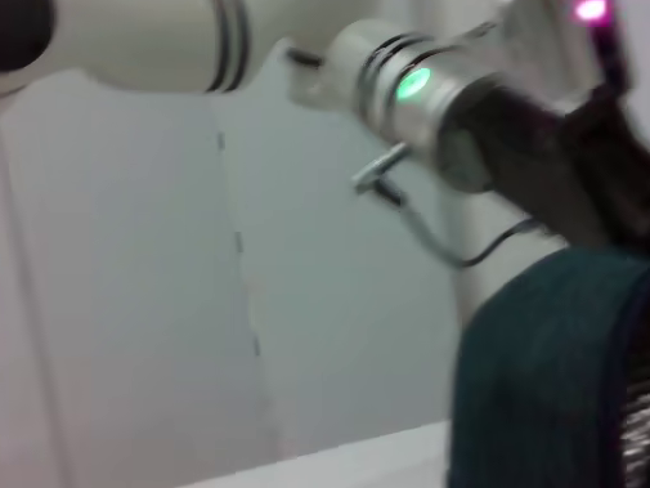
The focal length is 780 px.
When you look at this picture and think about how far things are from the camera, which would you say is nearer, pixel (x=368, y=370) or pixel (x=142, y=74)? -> Pixel (x=142, y=74).
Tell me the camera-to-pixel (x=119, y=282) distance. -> 4.4 ft.
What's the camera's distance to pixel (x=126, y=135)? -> 4.3 ft.
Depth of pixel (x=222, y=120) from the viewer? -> 4.2 ft.
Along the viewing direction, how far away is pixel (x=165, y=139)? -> 4.3 ft.
